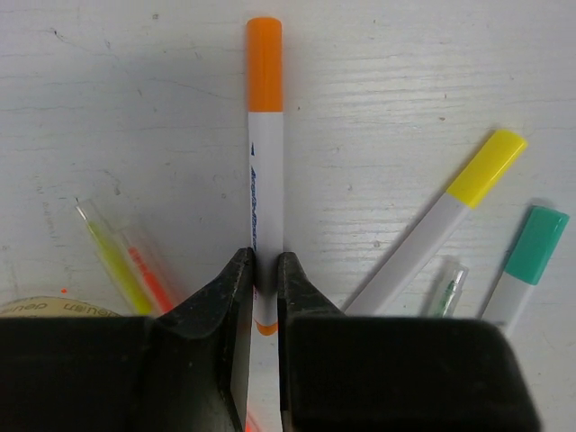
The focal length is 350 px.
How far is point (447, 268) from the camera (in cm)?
15.0
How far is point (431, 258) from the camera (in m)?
0.15
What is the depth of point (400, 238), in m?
0.15
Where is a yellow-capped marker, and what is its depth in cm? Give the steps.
Position in the image: (450, 216)
Endpoints: (423, 216), (447, 237)
Size in the image = sqrt((447 - 423)^2 + (237 - 216)^2) = 32 px
Physical size ≈ 1.2 cm
Depth = focal length * physical size / size in the image = 350 * 1.2 / 32 = 13.1 cm
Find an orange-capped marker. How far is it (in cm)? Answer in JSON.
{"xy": [265, 134], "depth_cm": 12.6}
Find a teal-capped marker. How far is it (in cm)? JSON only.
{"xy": [526, 257], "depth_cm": 14.2}
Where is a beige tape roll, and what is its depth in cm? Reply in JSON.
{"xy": [54, 308], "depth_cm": 15.0}
